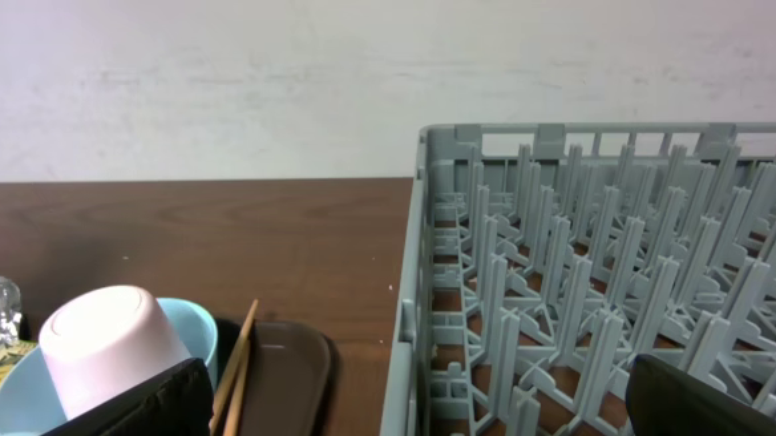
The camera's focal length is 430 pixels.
To get the tray located at (290, 350) over to the small light-blue bowl located at (28, 412), would it have to go right or left in the image?
=> left
in this photo, which way does the pale round cup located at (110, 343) have to slide to end up at the tray located at (290, 350): right or left?
=> right
If the pale round cup stays put, does the tray located at (290, 350) need a nudge closer to the camera or farther from the camera to meet it?
=> closer
The pale round cup remains still. In the picture, must the small light-blue bowl located at (28, 412) travel down or up to get to it?
=> up
